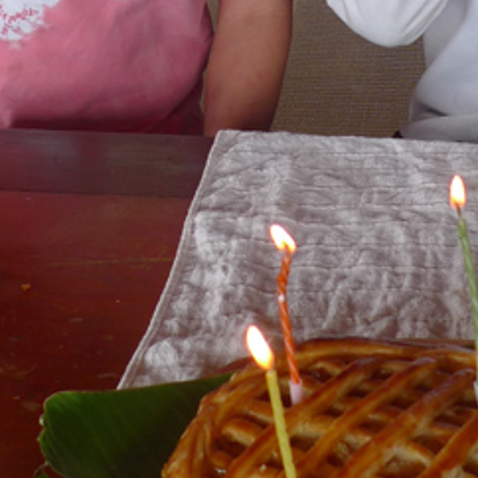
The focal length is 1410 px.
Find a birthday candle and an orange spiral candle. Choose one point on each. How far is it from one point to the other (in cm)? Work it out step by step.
Birthday candle: pixel (471, 281), depth ≈ 66.3 cm
Orange spiral candle: pixel (285, 311), depth ≈ 67.4 cm
Difference in the image plane ≈ 9.0 cm
Depth difference = 67.4 - 66.3 = 1.1 cm
Straight-line distance = sqrt(difference in the image plane^2 + depth difference^2) = sqrt(9.0^2 + 1.1^2) = 9.1 cm
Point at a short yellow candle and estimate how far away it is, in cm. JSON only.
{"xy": [277, 417], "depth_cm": 63.1}
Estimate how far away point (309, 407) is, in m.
0.70
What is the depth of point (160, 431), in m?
0.76
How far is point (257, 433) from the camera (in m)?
0.70
